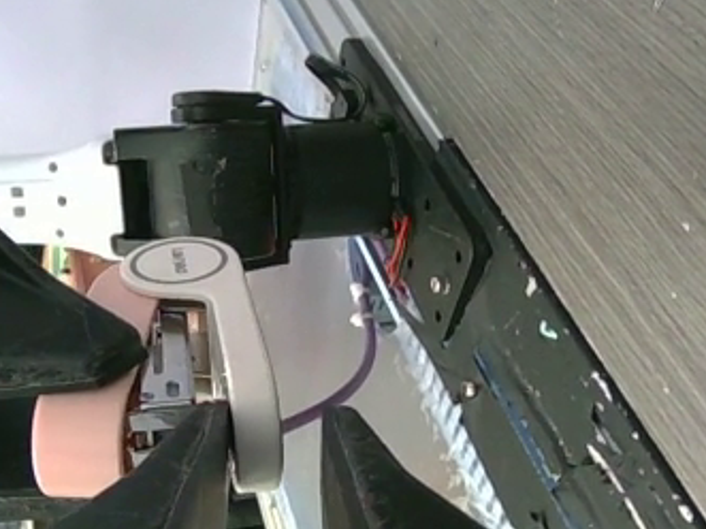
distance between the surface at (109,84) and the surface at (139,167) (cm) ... 35.4
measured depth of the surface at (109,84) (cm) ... 72.1
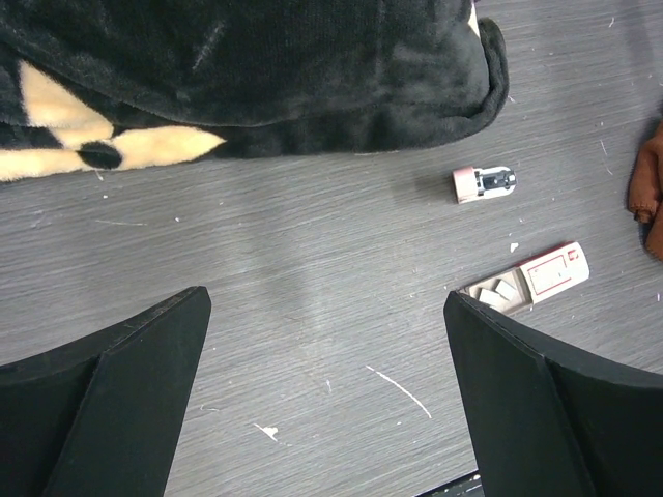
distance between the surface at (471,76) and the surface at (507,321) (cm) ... 24.4
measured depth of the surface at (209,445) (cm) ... 32.2
